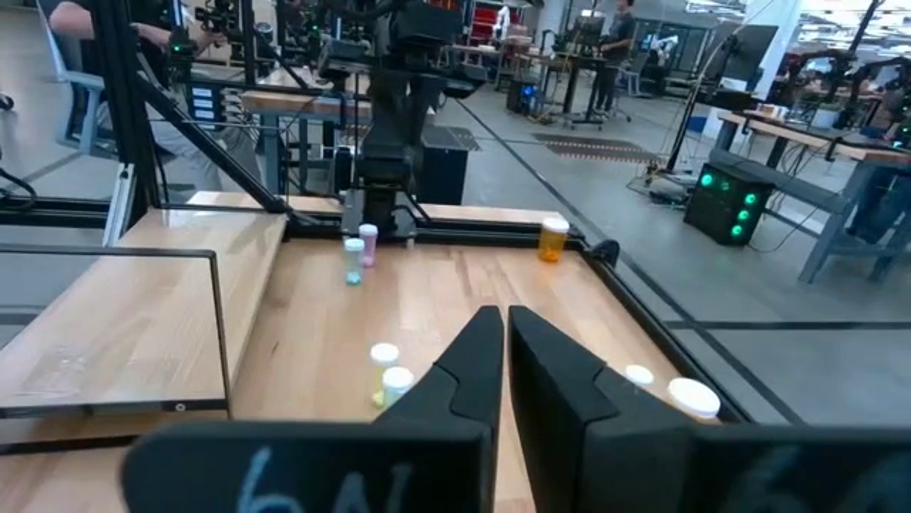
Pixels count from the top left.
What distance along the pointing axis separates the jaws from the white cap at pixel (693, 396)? 261 mm.
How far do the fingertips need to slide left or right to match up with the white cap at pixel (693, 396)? About 214 mm right, I think.
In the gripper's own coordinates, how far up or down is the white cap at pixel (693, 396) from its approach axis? Estimate: 223 mm down.
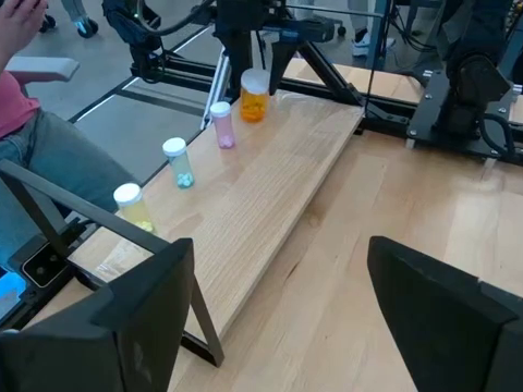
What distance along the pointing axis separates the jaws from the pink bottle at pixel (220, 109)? 367 mm.
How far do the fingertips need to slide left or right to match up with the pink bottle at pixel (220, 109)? About 59 mm left, I think.
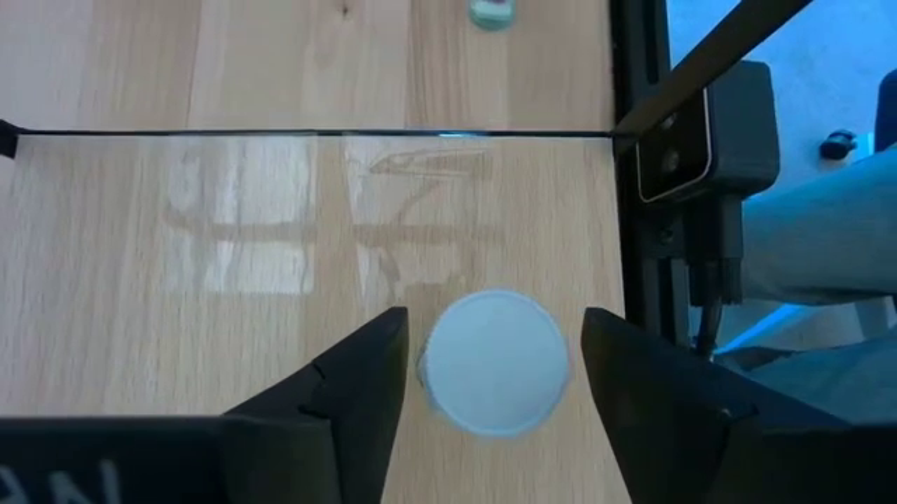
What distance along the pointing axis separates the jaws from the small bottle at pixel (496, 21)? 145 mm.
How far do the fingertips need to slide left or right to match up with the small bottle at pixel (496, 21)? About 10 mm right, I think.
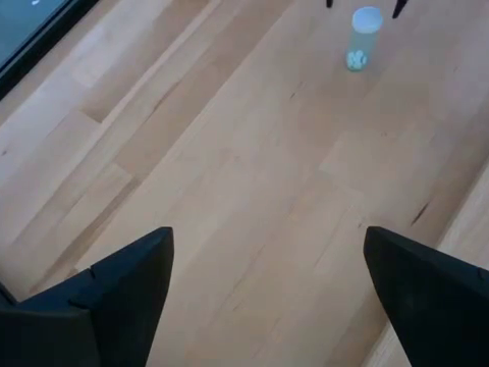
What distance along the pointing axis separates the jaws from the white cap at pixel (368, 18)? 239 mm.
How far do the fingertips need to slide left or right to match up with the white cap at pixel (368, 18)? About 110 mm right, I think.
